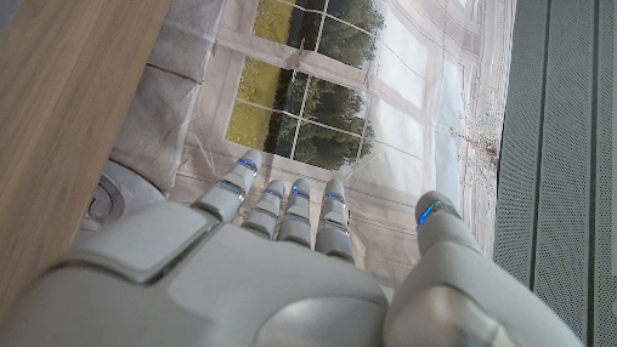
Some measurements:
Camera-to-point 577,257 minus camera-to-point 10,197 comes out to 817 mm.
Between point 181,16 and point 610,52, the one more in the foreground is point 181,16.
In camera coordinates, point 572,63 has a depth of 1309 mm.
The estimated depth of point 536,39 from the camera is 1499 mm.
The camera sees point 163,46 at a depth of 473 mm.
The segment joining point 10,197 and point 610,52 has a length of 1899 mm.
